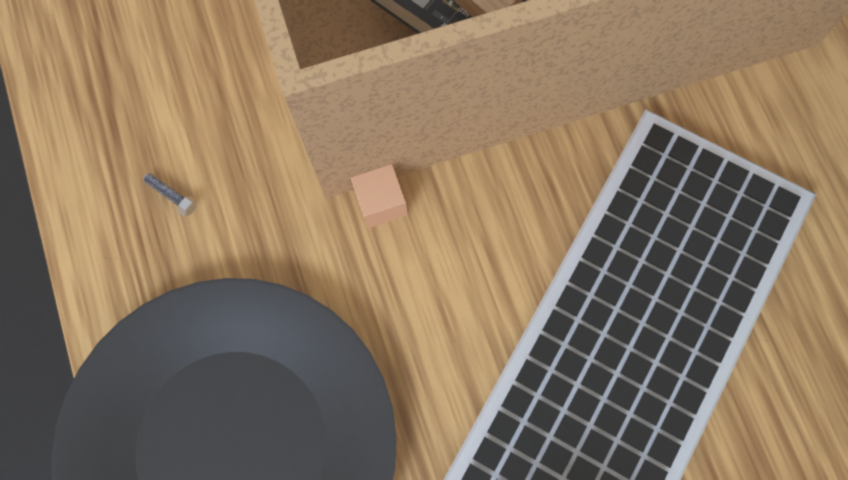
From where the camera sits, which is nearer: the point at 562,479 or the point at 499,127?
the point at 562,479

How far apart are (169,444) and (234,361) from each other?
0.220 ft

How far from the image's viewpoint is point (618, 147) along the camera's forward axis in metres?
0.614

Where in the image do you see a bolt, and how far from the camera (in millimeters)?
(172, 195), 601 millimeters

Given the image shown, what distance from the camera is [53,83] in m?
0.636

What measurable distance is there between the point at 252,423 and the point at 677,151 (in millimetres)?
343

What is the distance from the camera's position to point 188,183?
0.613 meters

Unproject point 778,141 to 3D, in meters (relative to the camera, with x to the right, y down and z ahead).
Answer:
(0.254, -0.071, 0.613)

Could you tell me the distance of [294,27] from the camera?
2.104ft

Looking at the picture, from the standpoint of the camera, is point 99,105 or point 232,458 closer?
point 232,458

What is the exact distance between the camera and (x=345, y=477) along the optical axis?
1.797 feet

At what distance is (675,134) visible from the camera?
0.601m

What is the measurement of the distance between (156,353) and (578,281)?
0.937ft

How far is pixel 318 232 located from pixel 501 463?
0.658 feet

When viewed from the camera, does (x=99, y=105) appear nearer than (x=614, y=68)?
No

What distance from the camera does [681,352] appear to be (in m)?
0.558

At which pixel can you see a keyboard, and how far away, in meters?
[640,317], 0.564 meters

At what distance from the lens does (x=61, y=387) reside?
4.501ft

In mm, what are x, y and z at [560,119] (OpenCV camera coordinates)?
(97, -86, 608)
